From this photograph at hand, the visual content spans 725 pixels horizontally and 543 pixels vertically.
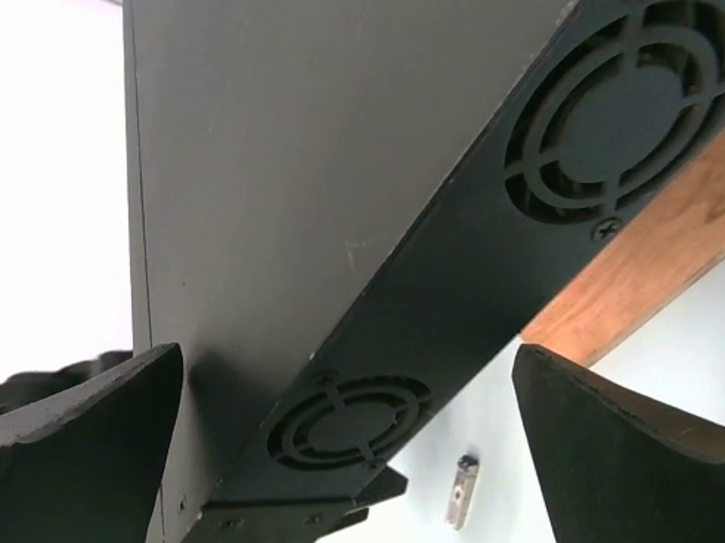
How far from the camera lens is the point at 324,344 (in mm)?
106

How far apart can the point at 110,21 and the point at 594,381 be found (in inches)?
39.01

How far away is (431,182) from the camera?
0.088m

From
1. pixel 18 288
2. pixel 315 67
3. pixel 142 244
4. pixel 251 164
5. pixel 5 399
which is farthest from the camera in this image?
pixel 18 288

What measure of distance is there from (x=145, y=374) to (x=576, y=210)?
0.301 feet

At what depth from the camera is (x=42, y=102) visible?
2.781 feet

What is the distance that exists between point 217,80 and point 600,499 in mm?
156

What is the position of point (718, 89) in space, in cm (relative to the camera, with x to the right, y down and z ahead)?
(5.4, -2.8, 8.7)

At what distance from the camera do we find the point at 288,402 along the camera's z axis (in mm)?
116

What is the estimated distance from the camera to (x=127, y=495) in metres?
0.113

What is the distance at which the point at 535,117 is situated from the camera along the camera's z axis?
81 mm

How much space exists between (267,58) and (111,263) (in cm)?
85.6

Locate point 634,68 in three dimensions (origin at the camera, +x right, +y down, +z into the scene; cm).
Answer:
(3.8, -2.8, 7.9)

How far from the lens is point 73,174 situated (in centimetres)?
87.7

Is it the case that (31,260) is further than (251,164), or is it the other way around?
(31,260)

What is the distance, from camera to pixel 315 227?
0.375ft

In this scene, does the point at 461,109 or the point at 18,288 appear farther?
the point at 18,288

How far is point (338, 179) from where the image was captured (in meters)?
0.110

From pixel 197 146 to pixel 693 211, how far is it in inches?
12.05

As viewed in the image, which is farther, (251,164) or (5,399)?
(5,399)

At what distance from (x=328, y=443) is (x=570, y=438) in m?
0.053

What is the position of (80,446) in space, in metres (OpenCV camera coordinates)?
(-0.046, 0.029, 0.093)

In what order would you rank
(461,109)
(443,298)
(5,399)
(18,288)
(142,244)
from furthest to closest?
1. (18,288)
2. (5,399)
3. (142,244)
4. (443,298)
5. (461,109)
